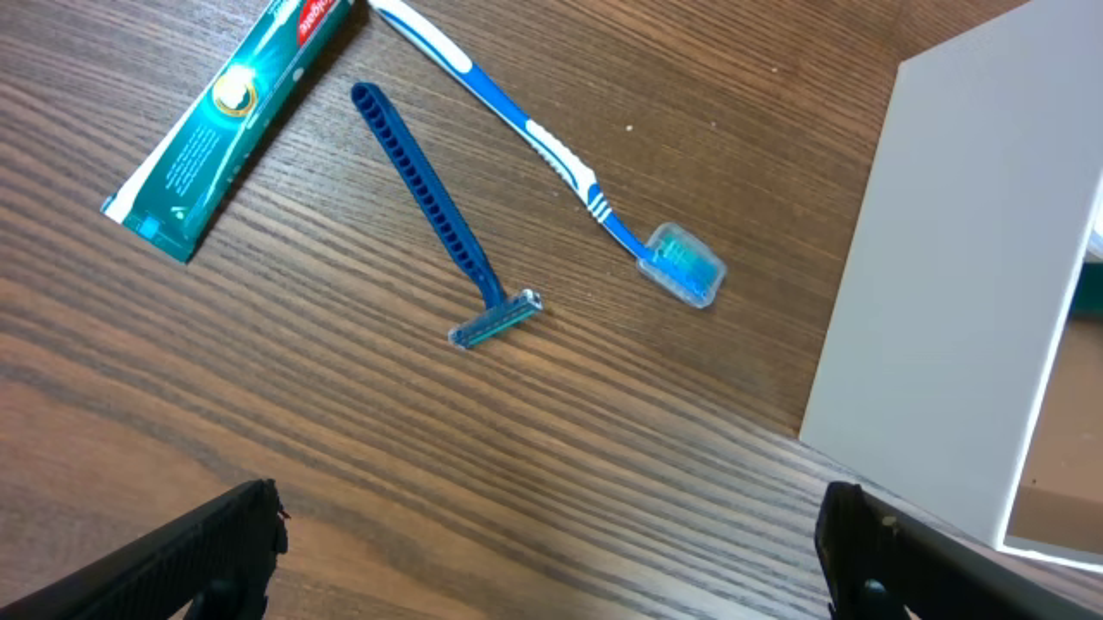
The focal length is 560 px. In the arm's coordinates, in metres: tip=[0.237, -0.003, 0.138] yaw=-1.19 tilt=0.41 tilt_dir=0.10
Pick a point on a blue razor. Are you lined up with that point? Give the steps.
Blue razor: pixel (433, 214)
Spot straight below the gripper: (508, 365)
Gap right in the image ≈ -0.032 m
Gap up in the image ≈ 0.063 m
Image right, in the arm's axes = (cos(yaw), sin(yaw)) = (cos(-1.19), sin(-1.19)) = (0.372, -0.928)
Image up, in the arm's axes = (-sin(yaw), cos(yaw)) = (0.928, 0.372)
Move = gap right × image right + gap up × image up = -0.032 × (0.372, -0.928) + 0.063 × (0.928, 0.372) = (0.047, 0.053) m
New position = tip + move = (0.237, -0.003) + (0.047, 0.053) = (0.284, 0.050) m
Distance to move = √(0.047² + 0.053²) = 0.071 m
Lined up (within 0.02 m)? 0.071 ≥ 0.02, so no
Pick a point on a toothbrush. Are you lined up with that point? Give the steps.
Toothbrush: pixel (569, 173)
Spot straight below the gripper: (508, 365)
Gap right in the image ≈ 0.024 m
Gap up in the image ≈ 0.082 m
Image right, in the arm's axes = (cos(yaw), sin(yaw)) = (cos(-1.19), sin(-1.19)) = (0.372, -0.928)
Image up, in the arm's axes = (-sin(yaw), cos(yaw)) = (0.928, 0.372)
Move = gap right × image right + gap up × image up = 0.024 × (0.372, -0.928) + 0.082 × (0.928, 0.372) = (0.085, 0.008) m
New position = tip + move = (0.237, -0.003) + (0.085, 0.008) = (0.322, 0.005) m
Distance to move = √(0.085² + 0.008²) = 0.085 m
Lined up (within 0.02 m)? 0.085 ≥ 0.02, so no
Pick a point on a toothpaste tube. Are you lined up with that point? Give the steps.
Toothpaste tube: pixel (233, 121)
Spot straight below the gripper: (508, 365)
Gap right in the image ≈ -0.106 m
Gap up in the image ≈ 0.096 m
Image right, in the arm's axes = (cos(yaw), sin(yaw)) = (cos(-1.19), sin(-1.19)) = (0.372, -0.928)
Image up, in the arm's axes = (-sin(yaw), cos(yaw)) = (0.928, 0.372)
Move = gap right × image right + gap up × image up = -0.106 × (0.372, -0.928) + 0.096 × (0.928, 0.372) = (0.050, 0.134) m
New position = tip + move = (0.237, -0.003) + (0.050, 0.134) = (0.287, 0.131) m
Distance to move = √(0.050² + 0.134²) = 0.143 m
Lined up (within 0.02 m)? 0.143 ≥ 0.02, so no
